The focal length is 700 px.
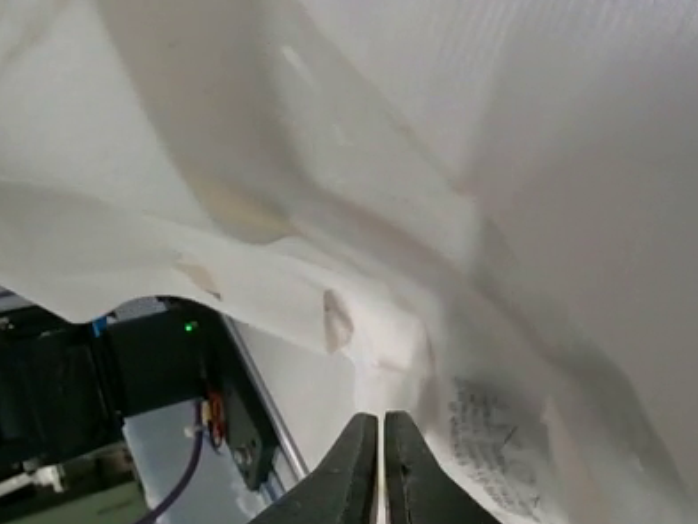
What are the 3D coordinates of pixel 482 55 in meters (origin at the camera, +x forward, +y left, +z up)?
(0.184, -0.035, 0.053)

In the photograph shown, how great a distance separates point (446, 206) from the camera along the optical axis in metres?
0.20

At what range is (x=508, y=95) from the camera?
178 mm

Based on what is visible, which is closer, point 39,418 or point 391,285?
point 391,285

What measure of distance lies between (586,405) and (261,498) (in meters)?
0.34

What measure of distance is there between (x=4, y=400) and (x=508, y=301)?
0.32m

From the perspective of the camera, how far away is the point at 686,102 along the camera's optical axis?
134mm

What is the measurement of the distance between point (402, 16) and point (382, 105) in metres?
0.03

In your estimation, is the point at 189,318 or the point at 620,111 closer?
the point at 620,111

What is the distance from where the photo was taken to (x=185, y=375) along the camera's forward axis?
452 mm

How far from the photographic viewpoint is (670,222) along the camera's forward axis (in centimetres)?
14.1

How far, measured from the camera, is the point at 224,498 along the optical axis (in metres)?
0.55

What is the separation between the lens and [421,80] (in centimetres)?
21.0

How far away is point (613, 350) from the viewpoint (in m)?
0.16

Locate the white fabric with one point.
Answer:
(363,164)

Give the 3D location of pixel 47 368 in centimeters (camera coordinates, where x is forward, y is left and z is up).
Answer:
(40.1, 17.1, -6.1)

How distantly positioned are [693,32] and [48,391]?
375mm

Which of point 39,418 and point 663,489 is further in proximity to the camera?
point 39,418
